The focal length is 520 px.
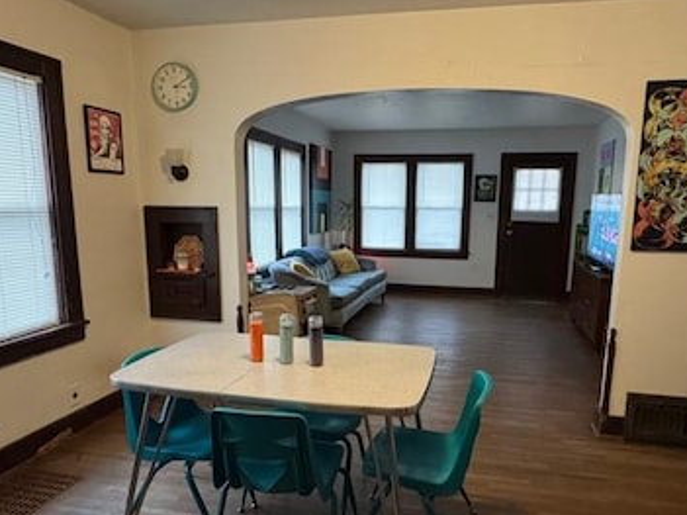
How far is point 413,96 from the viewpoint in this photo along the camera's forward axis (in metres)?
5.16

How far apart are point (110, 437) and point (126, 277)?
1118 mm

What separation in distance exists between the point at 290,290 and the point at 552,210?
4.36 meters

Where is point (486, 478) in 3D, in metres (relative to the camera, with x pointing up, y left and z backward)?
(-1.20, -0.77, -2.68)

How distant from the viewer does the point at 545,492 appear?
2.54m

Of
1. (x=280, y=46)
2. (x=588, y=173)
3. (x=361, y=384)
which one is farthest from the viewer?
(x=588, y=173)

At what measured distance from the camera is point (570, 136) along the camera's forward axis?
23.7 feet

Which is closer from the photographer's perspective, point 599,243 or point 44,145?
point 44,145

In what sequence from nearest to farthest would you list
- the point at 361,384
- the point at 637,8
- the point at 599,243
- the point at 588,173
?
the point at 361,384
the point at 637,8
the point at 599,243
the point at 588,173

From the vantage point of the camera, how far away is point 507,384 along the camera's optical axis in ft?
13.4

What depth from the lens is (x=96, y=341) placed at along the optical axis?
3524mm

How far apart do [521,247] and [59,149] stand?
617 cm

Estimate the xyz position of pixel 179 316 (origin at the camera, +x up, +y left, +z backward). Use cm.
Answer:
(-46, 122, -394)

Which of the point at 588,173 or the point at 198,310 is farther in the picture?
the point at 588,173

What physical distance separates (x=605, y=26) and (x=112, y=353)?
12.2ft

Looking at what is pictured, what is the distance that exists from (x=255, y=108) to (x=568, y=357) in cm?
355

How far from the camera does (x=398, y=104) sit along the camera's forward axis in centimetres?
572

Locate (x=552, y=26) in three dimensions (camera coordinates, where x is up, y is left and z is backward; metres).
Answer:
(1.31, -1.21, -3.02)

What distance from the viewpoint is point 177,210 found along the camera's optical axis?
384 cm

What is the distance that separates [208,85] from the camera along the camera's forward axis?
366 cm

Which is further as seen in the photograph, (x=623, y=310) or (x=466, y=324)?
(x=466, y=324)

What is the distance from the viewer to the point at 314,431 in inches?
93.3

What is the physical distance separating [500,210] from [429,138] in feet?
4.95
